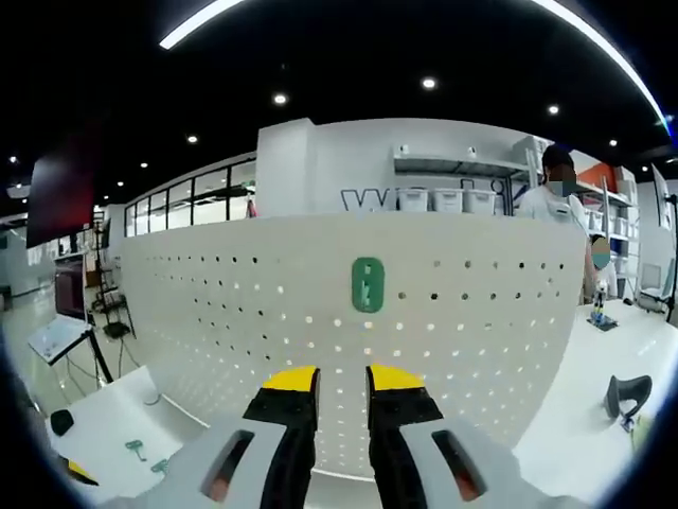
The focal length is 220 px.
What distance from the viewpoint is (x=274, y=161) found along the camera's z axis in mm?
2491

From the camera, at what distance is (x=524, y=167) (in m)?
1.541

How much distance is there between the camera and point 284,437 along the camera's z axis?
0.050m

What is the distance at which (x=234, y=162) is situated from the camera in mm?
3413

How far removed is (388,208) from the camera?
2.499 m

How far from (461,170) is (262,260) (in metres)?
2.463

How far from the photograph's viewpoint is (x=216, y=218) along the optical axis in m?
3.653

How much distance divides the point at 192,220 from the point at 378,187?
375.0 cm

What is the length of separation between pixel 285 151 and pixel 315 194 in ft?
2.213

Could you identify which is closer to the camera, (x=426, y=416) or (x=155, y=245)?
(x=426, y=416)

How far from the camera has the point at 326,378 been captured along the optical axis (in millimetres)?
198

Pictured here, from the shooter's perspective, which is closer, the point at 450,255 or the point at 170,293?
the point at 450,255

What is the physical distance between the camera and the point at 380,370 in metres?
0.102

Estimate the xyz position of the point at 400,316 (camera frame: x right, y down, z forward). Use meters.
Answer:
(0.047, 0.044, 0.172)

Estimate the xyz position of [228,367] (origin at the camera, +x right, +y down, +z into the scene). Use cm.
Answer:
(-14.3, 13.2, 23.3)

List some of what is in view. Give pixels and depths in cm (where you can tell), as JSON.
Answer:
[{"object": "white table", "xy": [101, 419]}, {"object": "white pegboard", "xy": [212, 308], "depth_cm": 22.2}, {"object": "green hook plate", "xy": [368, 284], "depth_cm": 17.4}]

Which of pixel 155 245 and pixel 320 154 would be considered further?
pixel 320 154

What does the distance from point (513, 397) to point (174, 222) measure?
18.482ft
